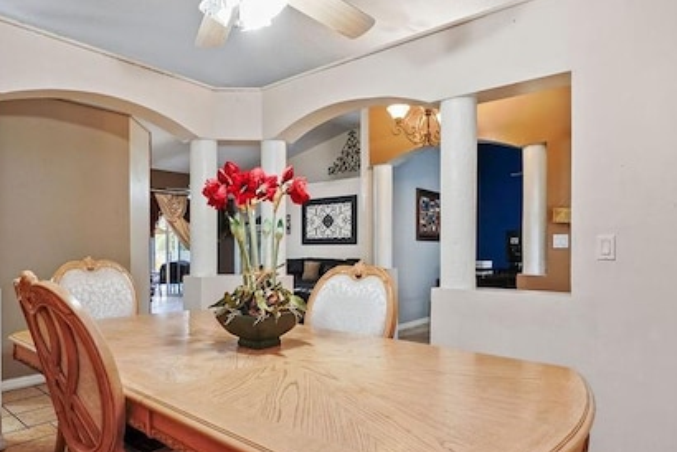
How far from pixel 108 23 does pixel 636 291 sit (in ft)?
11.5

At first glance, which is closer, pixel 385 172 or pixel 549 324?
pixel 549 324

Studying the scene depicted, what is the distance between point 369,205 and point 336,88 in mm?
2995

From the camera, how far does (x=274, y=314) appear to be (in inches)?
63.1

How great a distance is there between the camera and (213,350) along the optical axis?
1.60m

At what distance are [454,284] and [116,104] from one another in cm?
257

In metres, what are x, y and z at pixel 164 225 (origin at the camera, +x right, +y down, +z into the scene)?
(-4.02, -0.01, 10.40)

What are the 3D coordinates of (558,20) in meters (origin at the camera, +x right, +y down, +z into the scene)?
(1.07, -1.00, 2.42)

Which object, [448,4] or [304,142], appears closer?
[448,4]

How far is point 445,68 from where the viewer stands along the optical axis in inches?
110

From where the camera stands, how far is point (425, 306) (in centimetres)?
733

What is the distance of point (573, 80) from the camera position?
239 cm

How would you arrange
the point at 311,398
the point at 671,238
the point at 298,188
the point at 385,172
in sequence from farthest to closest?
the point at 385,172
the point at 671,238
the point at 298,188
the point at 311,398

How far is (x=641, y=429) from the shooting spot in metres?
2.16

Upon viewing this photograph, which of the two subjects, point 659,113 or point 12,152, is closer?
point 659,113

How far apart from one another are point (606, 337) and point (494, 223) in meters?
6.45

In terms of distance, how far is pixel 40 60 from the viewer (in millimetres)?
2662

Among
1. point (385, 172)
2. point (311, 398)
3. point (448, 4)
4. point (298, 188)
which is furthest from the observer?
point (385, 172)

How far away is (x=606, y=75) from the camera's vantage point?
2.31 m

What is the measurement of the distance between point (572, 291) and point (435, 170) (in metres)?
5.42

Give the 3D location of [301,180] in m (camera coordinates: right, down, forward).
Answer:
(-0.13, -0.15, 1.58)

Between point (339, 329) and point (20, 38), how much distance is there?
2422mm

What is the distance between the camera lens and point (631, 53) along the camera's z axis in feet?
7.41
